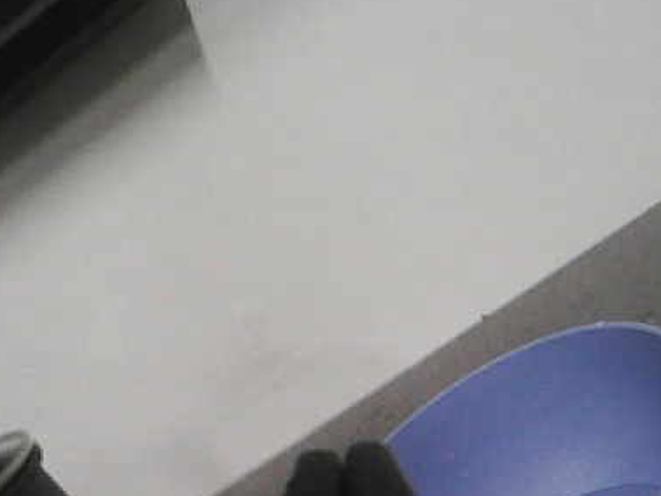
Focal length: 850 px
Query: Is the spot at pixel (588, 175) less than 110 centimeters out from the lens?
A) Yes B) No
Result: A
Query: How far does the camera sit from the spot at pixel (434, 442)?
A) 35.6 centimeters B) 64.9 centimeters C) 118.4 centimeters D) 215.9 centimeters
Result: A
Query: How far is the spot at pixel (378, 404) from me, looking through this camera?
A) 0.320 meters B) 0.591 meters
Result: B
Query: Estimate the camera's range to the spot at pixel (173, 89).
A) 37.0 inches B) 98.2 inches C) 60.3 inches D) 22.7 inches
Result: D
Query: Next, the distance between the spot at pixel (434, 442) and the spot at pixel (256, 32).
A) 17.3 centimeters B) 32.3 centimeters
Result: B
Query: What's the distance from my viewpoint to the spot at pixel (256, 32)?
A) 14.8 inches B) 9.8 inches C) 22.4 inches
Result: C
